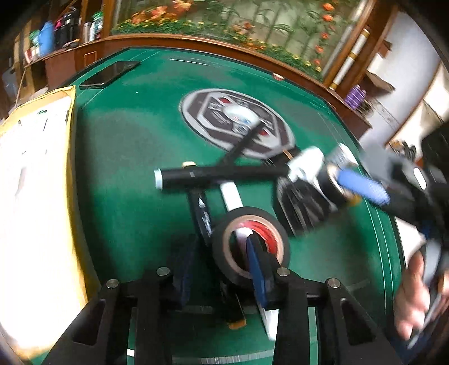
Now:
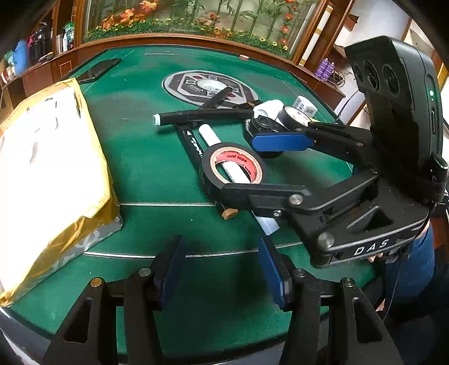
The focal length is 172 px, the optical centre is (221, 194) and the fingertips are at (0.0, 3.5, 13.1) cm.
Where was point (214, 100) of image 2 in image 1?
[243, 144]
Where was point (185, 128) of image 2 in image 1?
[197, 193]
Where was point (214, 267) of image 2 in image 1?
out of view
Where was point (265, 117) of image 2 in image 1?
[303, 183]
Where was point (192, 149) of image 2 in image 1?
[202, 228]
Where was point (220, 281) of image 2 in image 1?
out of view
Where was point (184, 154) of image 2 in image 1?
[193, 234]
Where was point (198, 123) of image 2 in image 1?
[215, 183]
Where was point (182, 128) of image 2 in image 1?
[192, 192]
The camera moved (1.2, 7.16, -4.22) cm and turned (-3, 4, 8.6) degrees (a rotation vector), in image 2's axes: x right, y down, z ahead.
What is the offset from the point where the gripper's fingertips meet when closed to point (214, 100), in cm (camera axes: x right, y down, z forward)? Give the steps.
In image 1: (243, 144)
Lens distortion: too large to triangulate
Estimated depth ≈ 23.4 cm
Right of the camera ≈ -1.0 cm
Down from the camera ≈ -14.3 cm
Offset = (right, down, depth) - fingertips = (-1.0, -14.3, 23.4) - (0.0, 3.5, 13.1) = (-1.0, -17.8, 10.3) cm
Between the fingers? no
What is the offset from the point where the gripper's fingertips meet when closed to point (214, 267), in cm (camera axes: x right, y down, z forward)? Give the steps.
In image 1: out of view, so can't triangulate
Estimated depth ≈ 12.5 cm
Right of the camera ≈ -0.6 cm
Down from the camera ≈ 5.7 cm
Offset = (right, down, depth) - fingertips = (-0.6, 5.7, 12.5) - (0.0, 3.5, 13.1) = (-0.6, 2.2, -0.6) cm
Between the fingers? no
